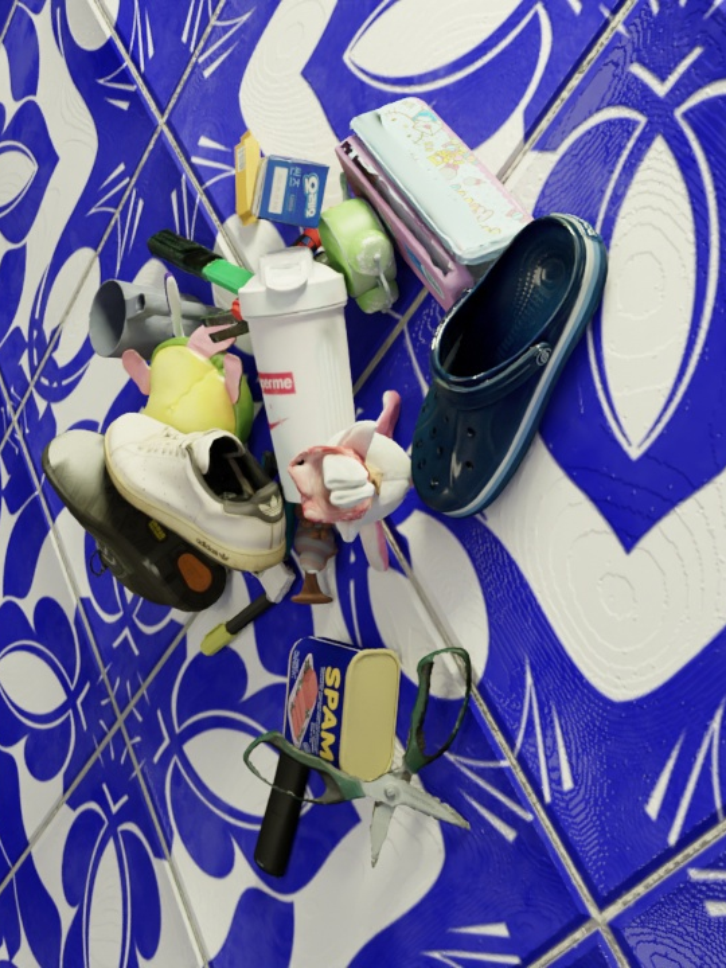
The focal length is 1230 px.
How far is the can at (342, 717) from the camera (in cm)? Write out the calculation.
Edges: (347, 643), (347, 774)
True size across the line of sight ~ 11.6 cm
Apparent size = 774 - 643 = 131 px
Distance from the camera = focal length * true size / apparent size = 1230 * 11.6 / 131 = 108.9 cm
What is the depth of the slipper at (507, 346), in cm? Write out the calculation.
Edges: (573, 215), (429, 509)
True size across the line of sight ~ 25.2 cm
Apparent size = sqrt((573 - 429)**2 + (509 - 215)**2) = 327 px
Distance from the camera = focal length * true size / apparent size = 1230 * 25.2 / 327 = 94.8 cm
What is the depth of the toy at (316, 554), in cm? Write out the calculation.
Edges: (298, 504), (301, 604)
True size across the line of sight ~ 9.3 cm
Apparent size = sqrt((301 - 298)**2 + (604 - 504)**2) = 100 px
Distance from the camera = focal length * true size / apparent size = 1230 * 9.3 / 100 = 114.4 cm
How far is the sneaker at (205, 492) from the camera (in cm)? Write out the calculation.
Edges: (107, 426), (286, 548)
True size across the line of sight ~ 20.5 cm
Apparent size = sqrt((286 - 107)**2 + (548 - 426)**2) = 217 px
Distance from the camera = focal length * true size / apparent size = 1230 * 20.5 / 217 = 116.2 cm
